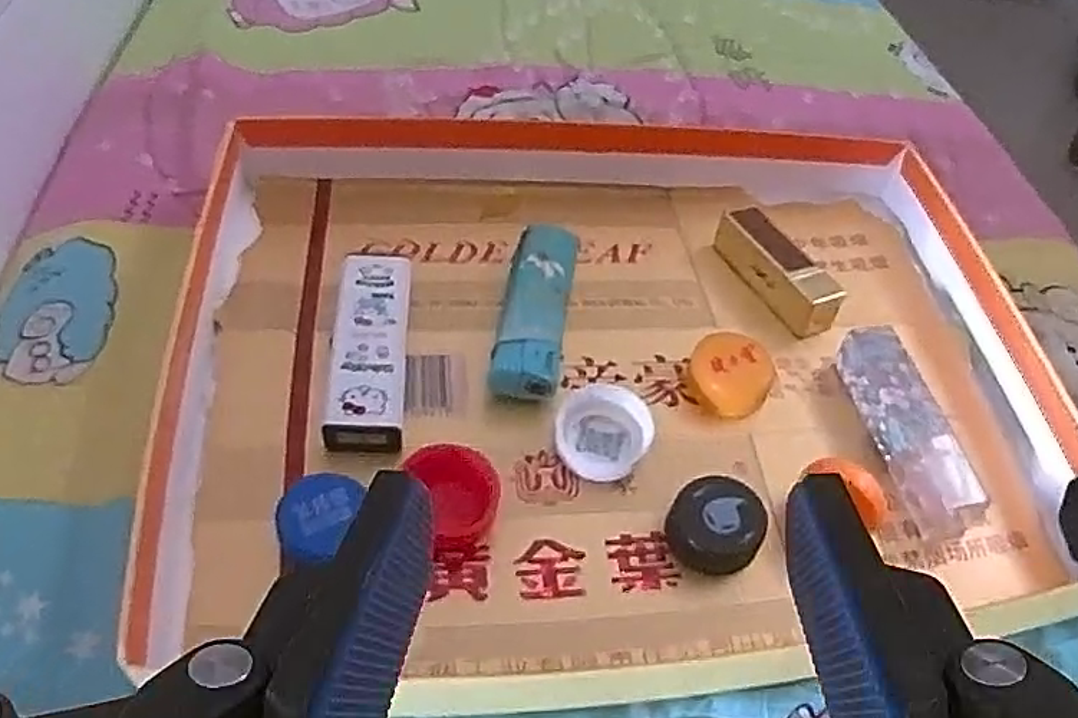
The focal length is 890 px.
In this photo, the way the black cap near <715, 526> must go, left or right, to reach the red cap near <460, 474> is left.
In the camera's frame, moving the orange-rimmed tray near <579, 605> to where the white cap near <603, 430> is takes 0.7 centimeters to the right, 4.5 centimeters up and 3.8 centimeters forward.
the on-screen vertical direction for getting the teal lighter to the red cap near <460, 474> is down
